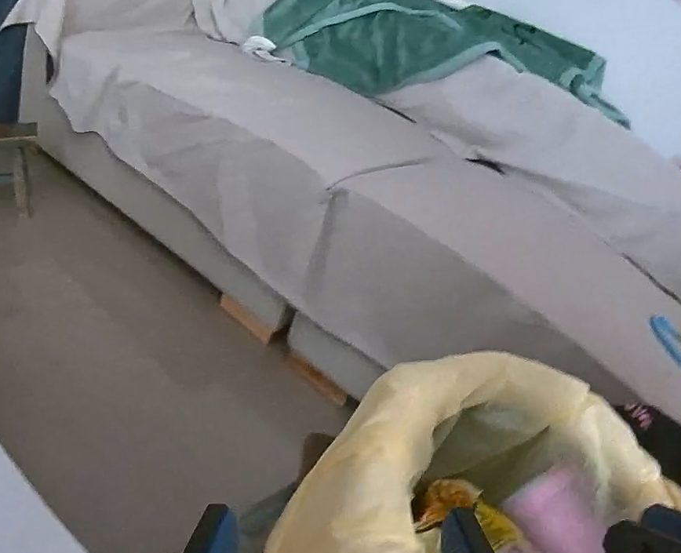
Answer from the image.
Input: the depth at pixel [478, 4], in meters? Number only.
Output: 1.32
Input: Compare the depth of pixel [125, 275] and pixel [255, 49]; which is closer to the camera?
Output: pixel [125, 275]
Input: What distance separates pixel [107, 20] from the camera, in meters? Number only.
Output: 1.23
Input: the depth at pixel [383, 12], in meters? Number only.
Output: 1.25
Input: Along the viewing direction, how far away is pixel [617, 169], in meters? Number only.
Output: 1.05
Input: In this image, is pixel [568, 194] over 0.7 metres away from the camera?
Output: yes
